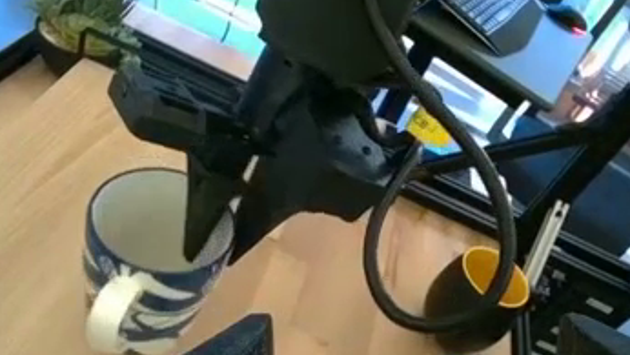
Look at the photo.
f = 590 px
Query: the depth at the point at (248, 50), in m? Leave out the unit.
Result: 1.095
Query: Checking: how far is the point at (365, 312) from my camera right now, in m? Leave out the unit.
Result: 0.699
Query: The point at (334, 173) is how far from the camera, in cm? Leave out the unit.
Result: 30.0
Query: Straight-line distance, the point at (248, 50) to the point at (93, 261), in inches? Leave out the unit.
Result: 31.8
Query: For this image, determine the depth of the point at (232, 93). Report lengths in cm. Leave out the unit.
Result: 88.0
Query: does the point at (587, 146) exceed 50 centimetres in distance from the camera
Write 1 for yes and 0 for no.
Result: 1
